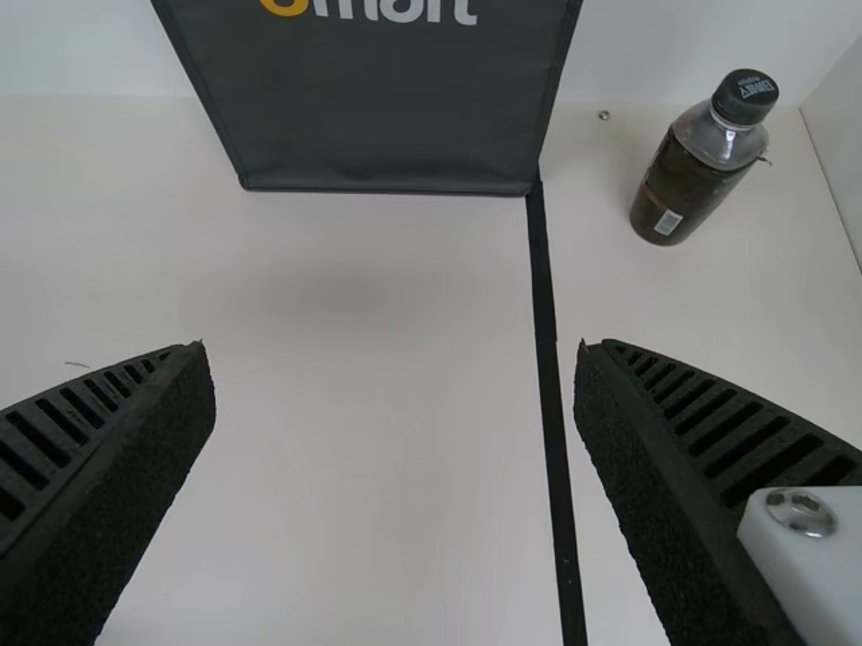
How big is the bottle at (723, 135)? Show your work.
Real span: about 16.7 cm
Opposite edges: (633, 228), (775, 83)
Span in the image = sqrt((775 - 633)^2 + (228 - 83)^2) = 203 px
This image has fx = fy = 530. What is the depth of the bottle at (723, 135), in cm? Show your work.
Depth = focal length * real span / span in the image = 530 * 16.7 / 203 = 43.6 cm
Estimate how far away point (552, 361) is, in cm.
46.2
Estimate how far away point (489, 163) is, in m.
0.50
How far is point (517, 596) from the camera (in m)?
0.38
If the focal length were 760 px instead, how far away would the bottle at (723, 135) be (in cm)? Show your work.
Depth = focal length * real span / span in the image = 760 * 16.7 / 203 = 62.5 cm
